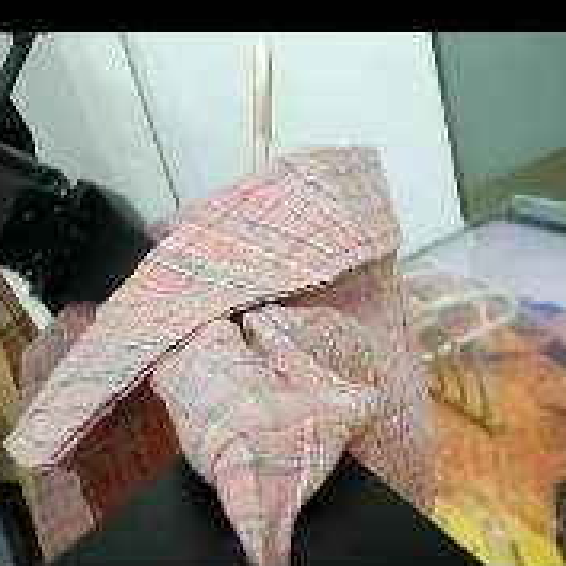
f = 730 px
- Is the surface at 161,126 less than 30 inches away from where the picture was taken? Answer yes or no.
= No
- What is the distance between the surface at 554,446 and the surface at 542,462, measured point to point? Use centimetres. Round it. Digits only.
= 3
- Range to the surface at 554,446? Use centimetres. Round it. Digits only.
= 78
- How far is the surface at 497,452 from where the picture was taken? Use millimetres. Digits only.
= 790
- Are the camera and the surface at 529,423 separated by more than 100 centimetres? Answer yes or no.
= No
